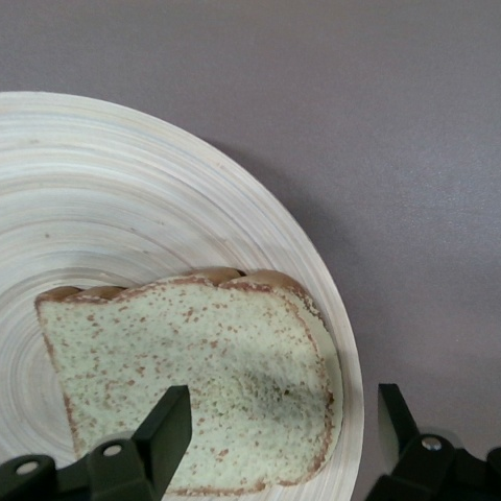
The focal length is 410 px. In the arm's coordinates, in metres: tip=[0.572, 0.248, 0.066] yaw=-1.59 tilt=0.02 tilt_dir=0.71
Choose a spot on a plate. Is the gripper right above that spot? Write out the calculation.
Plate: at (95, 193)
Where the gripper would land: (286, 380)
Error right in the picture ≈ -0.093 m
Error up in the picture ≈ 0.085 m
Picture right, in the arm's axes = (cos(yaw), sin(yaw)) = (cos(-1.59), sin(-1.59)) = (-0.019, -1.000)
Picture up, in the arm's axes = (-sin(yaw), cos(yaw)) = (1.000, -0.019)
Move = error right · picture right + error up · picture up = -0.093 · (-0.019, -1.000) + 0.085 · (1.000, -0.019) = (0.087, 0.091) m
New position = tip + move = (0.572, 0.248) + (0.087, 0.091) = (0.659, 0.339) m
Length of the move = √(0.087² + 0.091²) = 0.126 m
Lined up (within 0.02 m)? 0.126 ≥ 0.02, so no
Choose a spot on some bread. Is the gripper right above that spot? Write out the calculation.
Bread: at (246, 339)
Where the gripper would land: (286, 380)
Error right in the picture ≈ -0.018 m
Error up in the picture ≈ 0.018 m
Picture right, in the arm's axes = (cos(yaw), sin(yaw)) = (cos(-1.59), sin(-1.59)) = (-0.019, -1.000)
Picture up, in the arm's axes = (-sin(yaw), cos(yaw)) = (1.000, -0.019)
Move = error right · picture right + error up · picture up = -0.018 · (-0.019, -1.000) + 0.018 · (1.000, -0.019) = (0.018, 0.018) m
New position = tip + move = (0.572, 0.248) + (0.018, 0.018) = (0.590, 0.266) m
Length of the move = √(0.018² + 0.018²) = 0.025 m
Lined up (within 0.02 m)? 0.025 ≥ 0.02, so no
